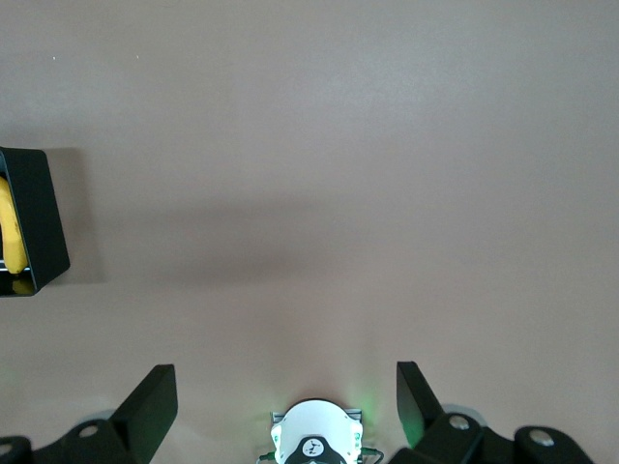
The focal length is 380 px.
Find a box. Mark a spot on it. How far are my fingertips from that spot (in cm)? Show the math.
Where the fingertips would meet: at (287, 369), depth ≈ 16.4 cm
Box: at (34, 222), depth ≈ 59.6 cm
Ahead = object depth - fingertip depth = 59.6 - 16.4 = 43.2 cm
Right of the fingertips ≈ -43.6 cm
Down from the fingertips ≈ -7.7 cm
Straight-line distance = √(ahead² + right² + down²) = √(43.2² + (-43.6)² + (-7.7)²) = 61.9 cm
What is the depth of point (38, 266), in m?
0.599
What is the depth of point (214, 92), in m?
0.617
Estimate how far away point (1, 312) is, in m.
0.735
